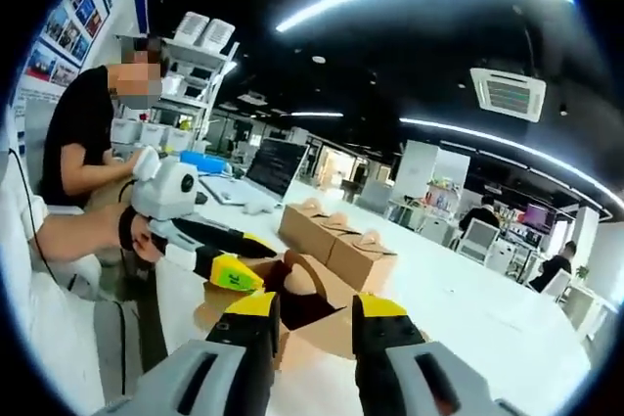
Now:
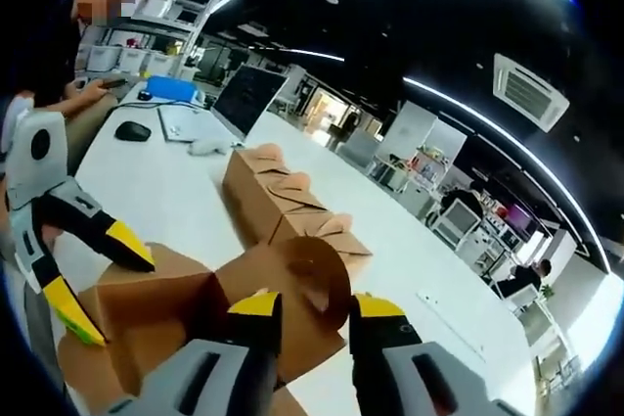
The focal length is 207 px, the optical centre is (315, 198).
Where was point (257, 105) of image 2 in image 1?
[288, 172]
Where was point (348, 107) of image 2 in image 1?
[355, 159]
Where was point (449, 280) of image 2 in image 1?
[472, 279]
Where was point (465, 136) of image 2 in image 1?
[468, 157]
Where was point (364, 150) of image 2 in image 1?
[379, 198]
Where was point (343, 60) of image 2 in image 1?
[341, 115]
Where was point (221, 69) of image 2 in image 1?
[228, 141]
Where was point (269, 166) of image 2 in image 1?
[315, 213]
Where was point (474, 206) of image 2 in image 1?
[490, 219]
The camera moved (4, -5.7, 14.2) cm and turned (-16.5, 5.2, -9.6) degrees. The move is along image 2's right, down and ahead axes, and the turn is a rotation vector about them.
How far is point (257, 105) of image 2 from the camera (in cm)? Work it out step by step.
Match in image 1: (288, 172)
Lens distortion: too large to triangulate
Depth by eye ≈ 58.8 cm
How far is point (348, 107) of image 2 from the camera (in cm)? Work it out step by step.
Match in image 1: (355, 159)
Lens distortion: too large to triangulate
Depth by eye ≈ 479.5 cm
